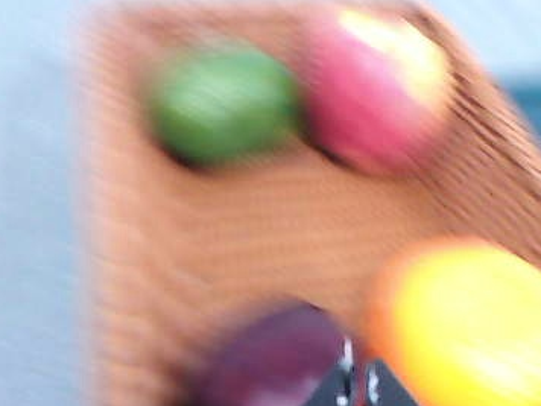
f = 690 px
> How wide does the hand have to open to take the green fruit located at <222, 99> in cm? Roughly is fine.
About 7 centimetres
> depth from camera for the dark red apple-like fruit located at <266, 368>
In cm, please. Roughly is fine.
About 21 centimetres
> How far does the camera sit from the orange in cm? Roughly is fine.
About 23 centimetres
